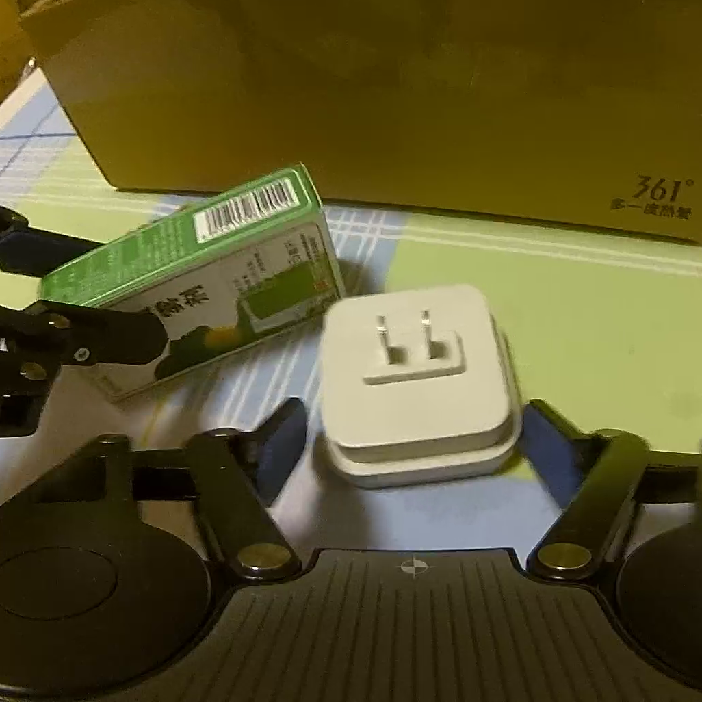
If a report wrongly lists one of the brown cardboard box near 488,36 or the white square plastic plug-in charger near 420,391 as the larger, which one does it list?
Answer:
The white square plastic plug-in charger
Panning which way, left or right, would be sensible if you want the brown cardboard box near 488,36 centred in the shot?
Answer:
Right
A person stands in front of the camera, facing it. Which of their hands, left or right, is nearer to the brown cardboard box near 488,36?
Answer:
Left
